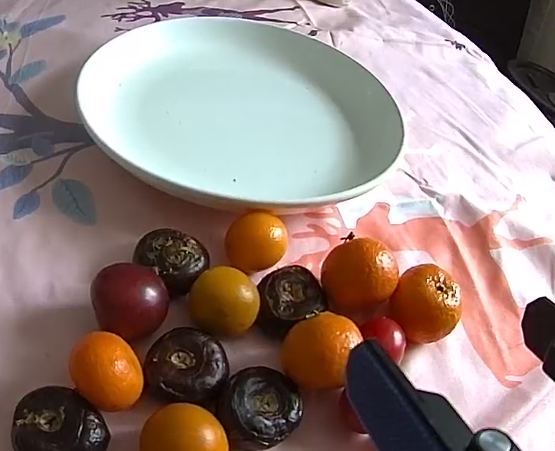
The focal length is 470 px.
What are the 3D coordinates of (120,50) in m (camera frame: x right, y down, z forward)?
(-0.129, -0.151, 0.368)

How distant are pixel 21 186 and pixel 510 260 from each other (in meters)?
0.35

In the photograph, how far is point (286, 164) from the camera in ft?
1.12

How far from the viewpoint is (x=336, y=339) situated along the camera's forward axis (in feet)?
0.72

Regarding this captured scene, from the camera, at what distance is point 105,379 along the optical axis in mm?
187

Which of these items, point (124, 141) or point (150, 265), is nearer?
point (150, 265)

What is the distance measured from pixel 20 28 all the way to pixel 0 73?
0.09 meters

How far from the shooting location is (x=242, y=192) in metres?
0.31

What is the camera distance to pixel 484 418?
24.0cm

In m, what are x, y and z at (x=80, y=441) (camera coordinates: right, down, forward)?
(-0.079, 0.094, 0.173)

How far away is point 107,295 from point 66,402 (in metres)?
0.06

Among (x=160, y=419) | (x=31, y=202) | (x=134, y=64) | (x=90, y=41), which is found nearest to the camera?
(x=160, y=419)

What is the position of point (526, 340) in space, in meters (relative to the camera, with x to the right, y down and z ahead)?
(0.091, 0.040, 0.148)

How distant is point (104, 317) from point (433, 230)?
23.5 cm

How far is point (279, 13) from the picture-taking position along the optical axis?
54.1 cm

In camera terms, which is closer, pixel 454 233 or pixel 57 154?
pixel 57 154

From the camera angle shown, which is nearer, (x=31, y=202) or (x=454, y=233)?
(x=31, y=202)

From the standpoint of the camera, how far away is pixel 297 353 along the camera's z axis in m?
0.22

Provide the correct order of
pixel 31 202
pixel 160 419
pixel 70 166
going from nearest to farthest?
1. pixel 160 419
2. pixel 31 202
3. pixel 70 166

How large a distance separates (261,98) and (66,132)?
0.17 m

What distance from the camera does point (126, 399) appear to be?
192 mm

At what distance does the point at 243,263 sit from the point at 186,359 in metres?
0.07

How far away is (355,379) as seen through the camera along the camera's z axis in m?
0.12
